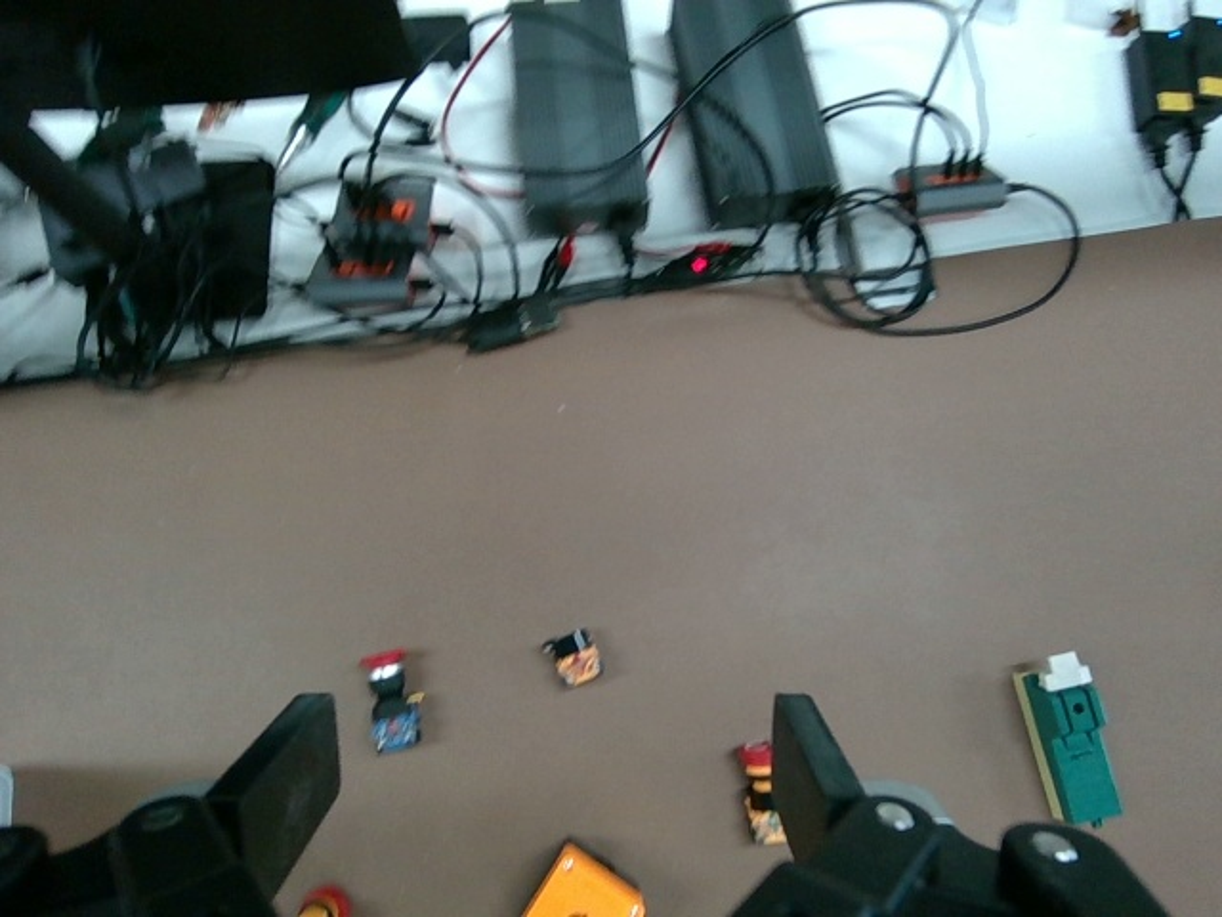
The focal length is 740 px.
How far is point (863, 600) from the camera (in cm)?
65.7
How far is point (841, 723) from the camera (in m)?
0.632
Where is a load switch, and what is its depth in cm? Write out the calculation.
Pixel: (1074, 744)
Edge pixels: (1048, 660), (1096, 825)
Size in the image = √((1096 − 1048)² + (825 − 660)²) = 172 px
True size ≈ 13.5 cm
Distance from the camera = focal length × true size ÷ size in the image = 740 × 13.5 ÷ 172 = 58.1 cm
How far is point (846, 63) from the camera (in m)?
0.799
